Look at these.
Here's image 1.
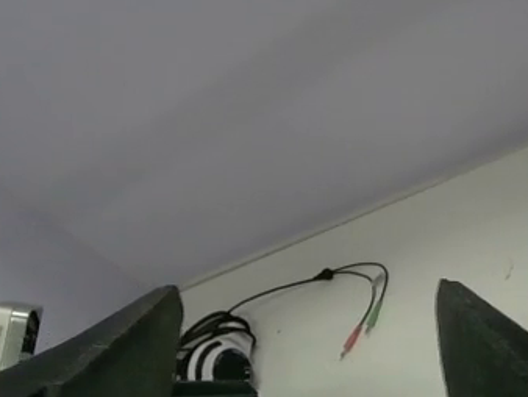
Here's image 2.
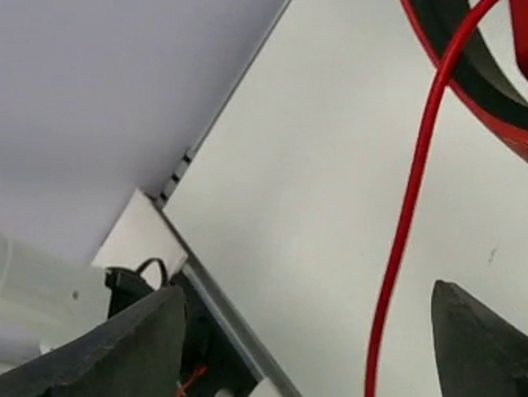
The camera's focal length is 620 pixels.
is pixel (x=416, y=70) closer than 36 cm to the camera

No

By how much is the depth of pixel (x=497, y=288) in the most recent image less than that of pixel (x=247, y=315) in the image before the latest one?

52.7 cm

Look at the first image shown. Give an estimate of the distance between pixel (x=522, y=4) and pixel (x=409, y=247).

Approx. 32.0 cm

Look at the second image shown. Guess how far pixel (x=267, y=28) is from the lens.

Approx. 79.5 cm

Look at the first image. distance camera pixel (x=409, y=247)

Approx. 78.4 cm

